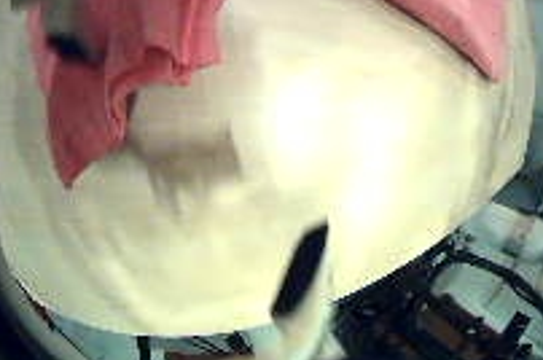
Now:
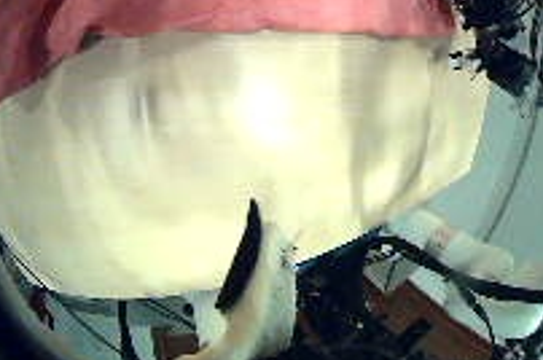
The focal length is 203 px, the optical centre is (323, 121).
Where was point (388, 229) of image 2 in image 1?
[460, 229]
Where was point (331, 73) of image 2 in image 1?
hidden
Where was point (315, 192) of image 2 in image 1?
[434, 169]
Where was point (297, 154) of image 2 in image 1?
[428, 113]
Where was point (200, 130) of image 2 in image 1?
[336, 53]
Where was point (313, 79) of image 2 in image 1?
hidden
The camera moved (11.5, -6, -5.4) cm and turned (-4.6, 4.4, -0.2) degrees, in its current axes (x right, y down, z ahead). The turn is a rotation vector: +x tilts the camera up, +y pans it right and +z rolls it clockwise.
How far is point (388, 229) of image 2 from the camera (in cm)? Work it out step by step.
In image 1: (460, 229)
Lens distortion: too large to triangulate
Depth ~ 47.0 cm
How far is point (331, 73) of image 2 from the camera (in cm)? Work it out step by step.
In image 1: hidden, so can't triangulate
Depth ~ 23.2 cm
